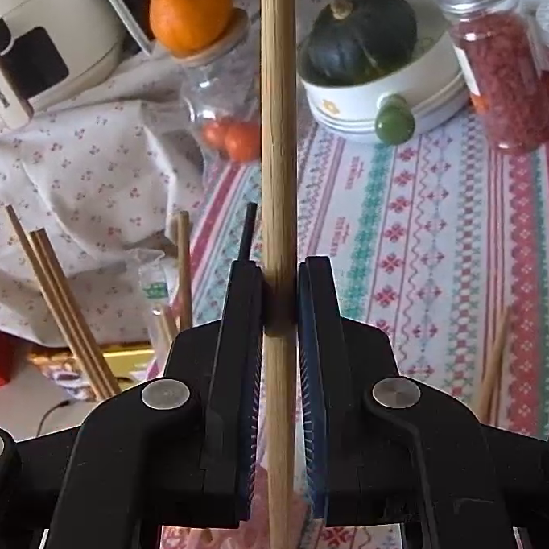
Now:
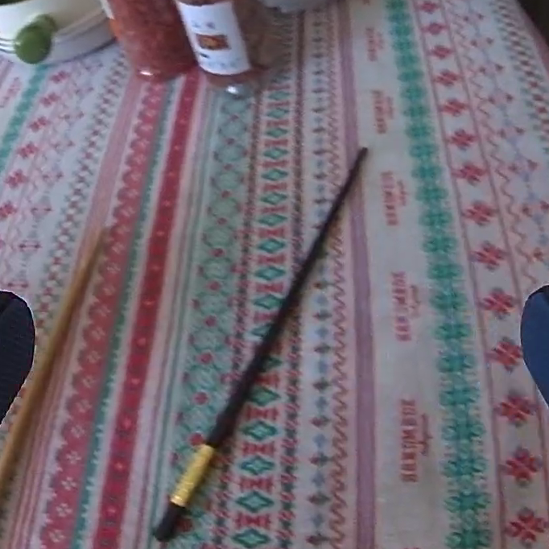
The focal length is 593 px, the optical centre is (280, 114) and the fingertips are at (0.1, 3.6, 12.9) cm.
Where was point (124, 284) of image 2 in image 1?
[541, 360]
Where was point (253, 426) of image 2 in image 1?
out of view
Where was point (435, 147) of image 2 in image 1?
out of view
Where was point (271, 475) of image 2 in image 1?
out of view
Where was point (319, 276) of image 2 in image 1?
out of view
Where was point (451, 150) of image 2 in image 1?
out of view
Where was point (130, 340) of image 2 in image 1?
out of view
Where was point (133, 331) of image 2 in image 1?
out of view
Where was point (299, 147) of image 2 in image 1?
out of view
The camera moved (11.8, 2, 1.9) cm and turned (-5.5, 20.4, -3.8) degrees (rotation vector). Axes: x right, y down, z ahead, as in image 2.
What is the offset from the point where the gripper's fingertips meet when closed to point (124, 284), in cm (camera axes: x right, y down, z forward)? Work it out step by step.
Match in image 1: (541, 360)
Lens distortion: too large to triangulate
Depth by eye ≈ 32.6 cm
Right of the camera ≈ -9.1 cm
Down from the camera ≈ 9.9 cm
Offset = (right, down, depth) − fingertips = (-9.1, 9.9, 32.6) − (0.1, 3.6, 12.9) = (-9.2, 6.3, 19.7) cm
Between the fingers? no
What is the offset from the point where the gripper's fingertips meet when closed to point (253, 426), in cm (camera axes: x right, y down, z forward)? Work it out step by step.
Match in image 1: out of view, so can't triangulate
Depth by eye ≈ 25.1 cm
Right of the camera ≈ -1.3 cm
Down from the camera ≈ 14.7 cm
Offset = (right, down, depth) − fingertips = (-1.3, 14.7, 25.1) − (0.1, 3.6, 12.9) = (-1.4, 11.1, 12.2) cm
Between the fingers? no
